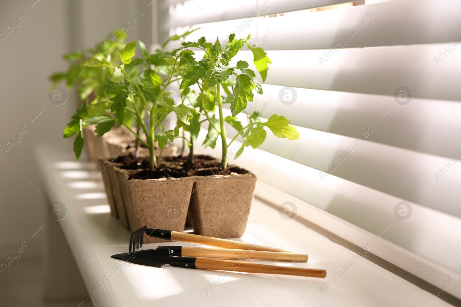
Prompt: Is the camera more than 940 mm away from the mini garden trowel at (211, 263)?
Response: No

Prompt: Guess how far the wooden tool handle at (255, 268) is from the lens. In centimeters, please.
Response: It's 54.4 cm away.

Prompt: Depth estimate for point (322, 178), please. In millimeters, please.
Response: 659 mm or so.

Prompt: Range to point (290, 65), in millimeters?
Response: It's 693 mm away.

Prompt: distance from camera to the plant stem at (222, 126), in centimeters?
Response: Roughly 64.3 cm from the viewpoint.

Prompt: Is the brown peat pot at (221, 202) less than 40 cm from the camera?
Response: No

